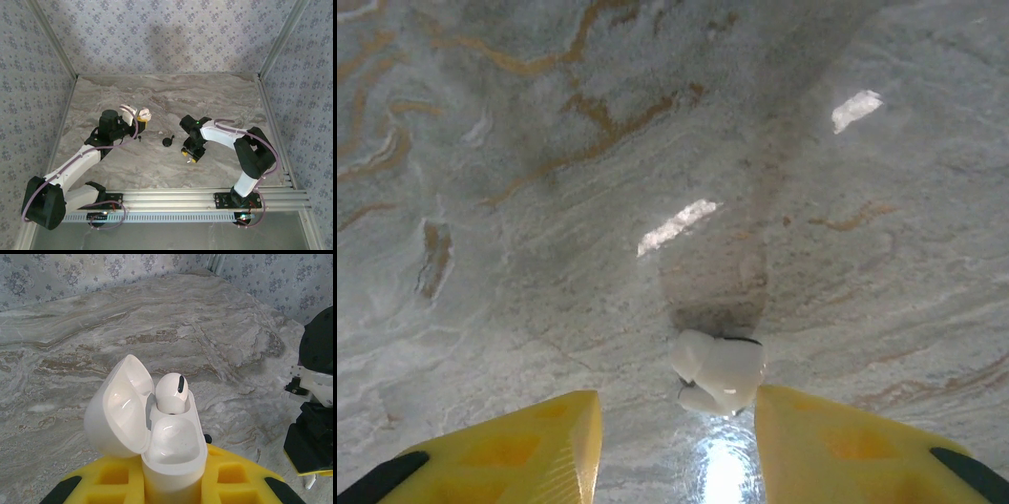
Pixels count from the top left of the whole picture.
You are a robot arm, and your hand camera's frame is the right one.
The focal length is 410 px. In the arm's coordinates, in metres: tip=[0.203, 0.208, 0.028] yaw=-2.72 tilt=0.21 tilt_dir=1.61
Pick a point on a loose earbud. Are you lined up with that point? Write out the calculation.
Loose earbud: at (718, 371)
Going straight down, the gripper lands at: (681, 380)
Gap right in the picture ≈ 0.009 m
Gap up in the picture ≈ 0.006 m
Picture right, in the arm's axes = (cos(yaw), sin(yaw)) = (cos(-2.72), sin(-2.72)) = (-0.912, -0.409)
Picture up, in the arm's axes = (-sin(yaw), cos(yaw)) = (0.409, -0.912)
Move = gap right × picture right + gap up × picture up = 0.009 × (-0.912, -0.409) + 0.006 × (0.409, -0.912) = (-0.006, -0.009) m
New position = tip + move = (0.203, 0.208) + (-0.006, -0.009) = (0.197, 0.199) m
Distance to move = √((-0.006)² + (-0.009)²) = 0.011 m
Lined up (within 0.02 m)? 0.011 < 0.02, so yes
